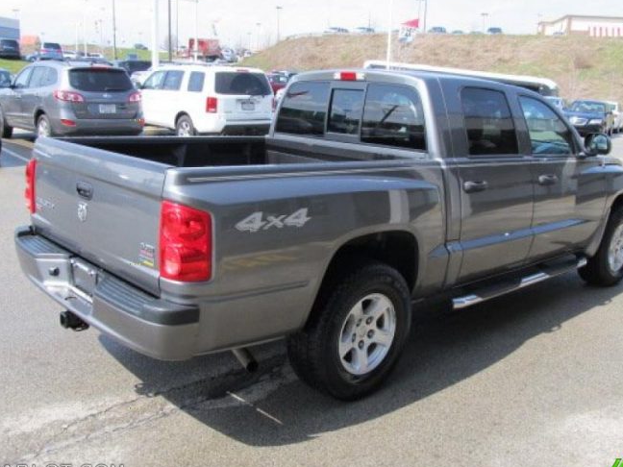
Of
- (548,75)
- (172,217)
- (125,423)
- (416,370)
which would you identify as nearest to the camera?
(172,217)

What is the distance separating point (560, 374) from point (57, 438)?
122 inches

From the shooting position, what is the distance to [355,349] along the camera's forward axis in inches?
151

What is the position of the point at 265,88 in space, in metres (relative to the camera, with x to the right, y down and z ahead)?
(-1.08, -3.44, 15.77)

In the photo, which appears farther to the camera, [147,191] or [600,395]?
[600,395]

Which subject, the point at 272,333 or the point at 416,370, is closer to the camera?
the point at 272,333

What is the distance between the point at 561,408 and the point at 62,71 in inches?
469

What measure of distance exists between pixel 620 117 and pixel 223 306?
1286 inches

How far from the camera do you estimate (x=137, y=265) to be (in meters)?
3.27

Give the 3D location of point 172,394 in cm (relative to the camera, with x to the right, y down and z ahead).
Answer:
(-81, 93, 391)

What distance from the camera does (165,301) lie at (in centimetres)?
310

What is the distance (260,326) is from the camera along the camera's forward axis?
329cm

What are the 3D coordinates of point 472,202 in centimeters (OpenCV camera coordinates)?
(107, -21, 440)

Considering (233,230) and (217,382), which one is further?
(217,382)

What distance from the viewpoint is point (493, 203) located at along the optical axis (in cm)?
457

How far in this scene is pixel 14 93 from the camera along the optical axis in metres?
14.4

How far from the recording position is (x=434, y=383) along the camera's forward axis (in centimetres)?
419

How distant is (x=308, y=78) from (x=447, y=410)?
9.33 ft

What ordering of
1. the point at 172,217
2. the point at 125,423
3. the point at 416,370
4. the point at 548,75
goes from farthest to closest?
the point at 548,75, the point at 416,370, the point at 125,423, the point at 172,217

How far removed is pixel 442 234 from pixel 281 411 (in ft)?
4.83

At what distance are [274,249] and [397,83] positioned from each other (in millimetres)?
1888

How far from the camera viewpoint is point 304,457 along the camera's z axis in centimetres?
330

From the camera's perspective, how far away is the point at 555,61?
57.8 m
